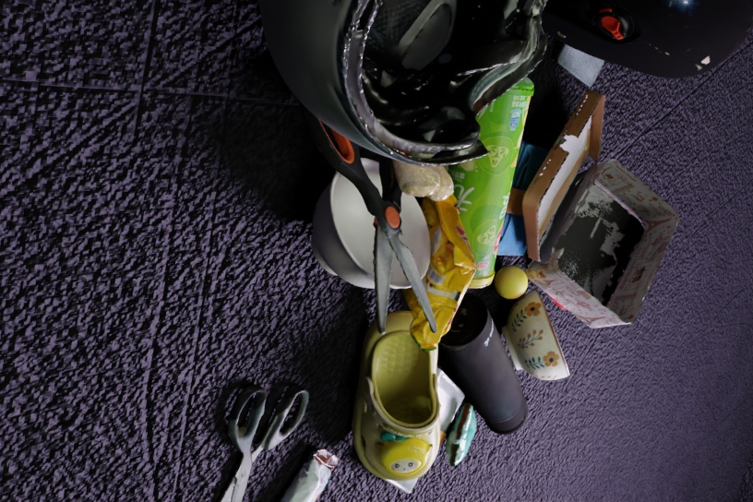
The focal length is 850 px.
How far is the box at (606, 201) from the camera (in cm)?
102.1
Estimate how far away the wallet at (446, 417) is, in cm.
95.6
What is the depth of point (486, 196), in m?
0.821
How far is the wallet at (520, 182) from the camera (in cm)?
97.5
